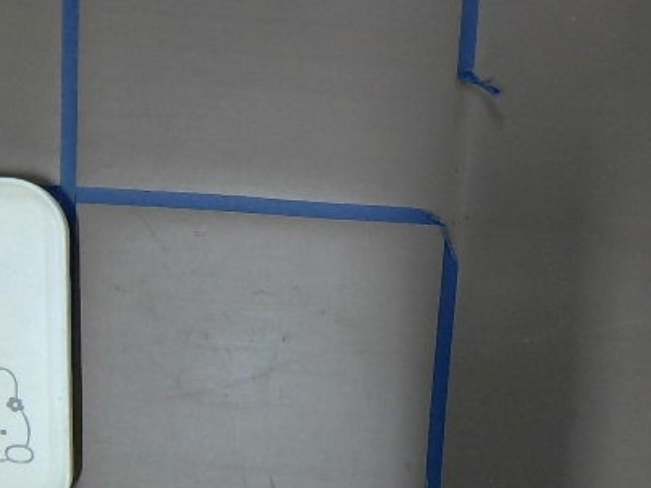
So how far away from us is the spot at pixel column 71, row 256 in this picture?
48.5 cm

Report the depth value at the spot at pixel column 498, row 351.
46.6 cm

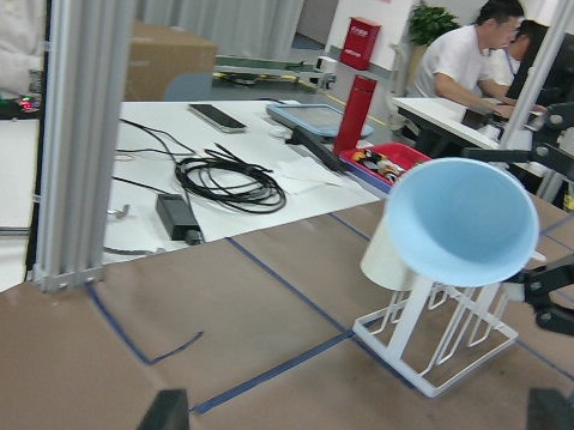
So how far away from us is the spot at pixel column 73, row 322 in this picture?
59.4 cm

Report the depth value at the spot at pixel column 310, row 295.
75.5 cm

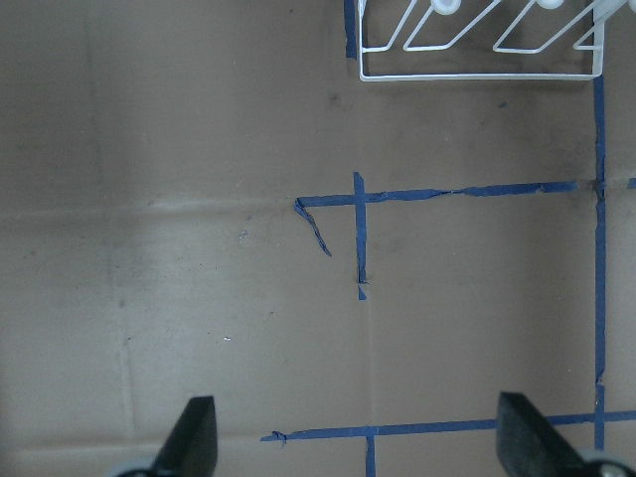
So how far away from us is the spot at pixel column 246, row 290 in this picture?
46.4 cm

Report the depth value at the spot at pixel column 89, row 206.
45.6 cm

